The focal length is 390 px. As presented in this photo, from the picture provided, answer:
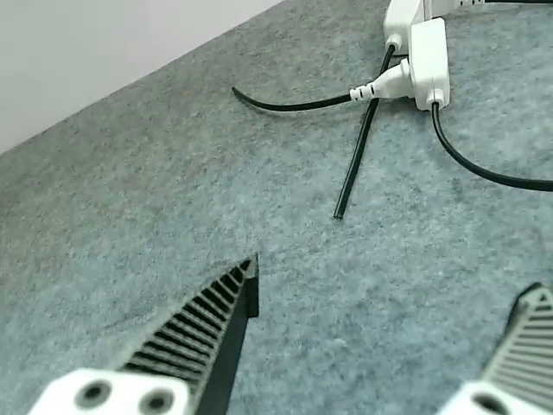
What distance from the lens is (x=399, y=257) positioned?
0.190m

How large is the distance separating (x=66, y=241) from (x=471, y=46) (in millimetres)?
323

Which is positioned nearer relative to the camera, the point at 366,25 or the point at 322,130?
the point at 322,130

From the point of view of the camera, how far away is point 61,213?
1.102ft

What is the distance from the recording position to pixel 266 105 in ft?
0.956

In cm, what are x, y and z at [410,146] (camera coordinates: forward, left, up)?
(22.4, -7.7, 3.5)

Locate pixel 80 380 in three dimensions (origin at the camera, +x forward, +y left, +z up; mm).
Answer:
(73, 36, -32)

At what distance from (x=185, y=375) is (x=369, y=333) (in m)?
0.115

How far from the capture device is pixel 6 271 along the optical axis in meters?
0.322

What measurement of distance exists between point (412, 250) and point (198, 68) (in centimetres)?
28.3

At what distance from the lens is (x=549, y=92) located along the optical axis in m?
0.206

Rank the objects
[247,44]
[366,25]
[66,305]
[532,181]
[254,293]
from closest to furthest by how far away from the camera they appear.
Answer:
[254,293] < [532,181] < [66,305] < [366,25] < [247,44]

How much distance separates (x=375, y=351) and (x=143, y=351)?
0.386ft

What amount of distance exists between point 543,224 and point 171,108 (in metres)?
0.301

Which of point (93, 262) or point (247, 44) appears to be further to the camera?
point (247, 44)

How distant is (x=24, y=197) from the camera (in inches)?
14.95

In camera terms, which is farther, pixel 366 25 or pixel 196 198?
pixel 366 25

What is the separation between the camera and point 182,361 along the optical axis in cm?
8.4

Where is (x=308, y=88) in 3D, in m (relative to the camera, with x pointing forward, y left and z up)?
(0.294, -0.024, 0.090)

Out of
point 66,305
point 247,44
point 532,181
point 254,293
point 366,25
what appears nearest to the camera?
point 254,293

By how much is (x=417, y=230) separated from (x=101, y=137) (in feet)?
1.040

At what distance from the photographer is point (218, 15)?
39.7 cm

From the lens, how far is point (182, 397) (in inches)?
2.84
